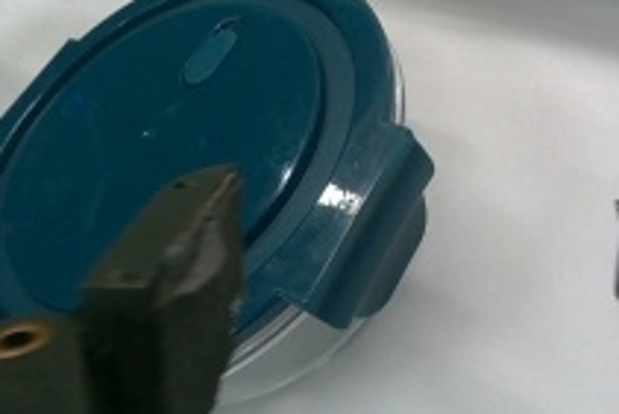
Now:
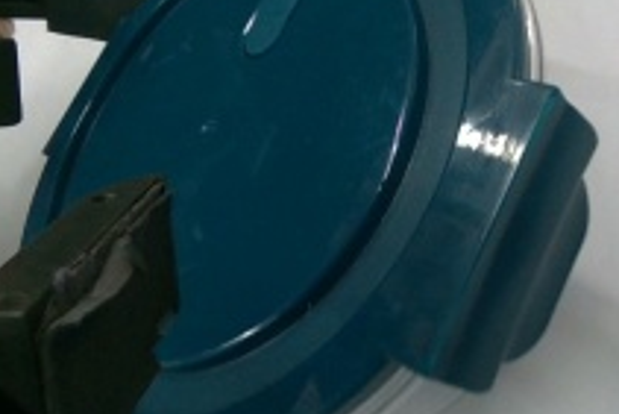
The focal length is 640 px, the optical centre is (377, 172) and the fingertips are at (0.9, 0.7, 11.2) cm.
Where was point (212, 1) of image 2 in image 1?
[160, 37]
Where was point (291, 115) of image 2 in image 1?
[217, 129]
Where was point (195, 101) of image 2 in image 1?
[138, 113]
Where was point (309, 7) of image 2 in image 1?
[240, 54]
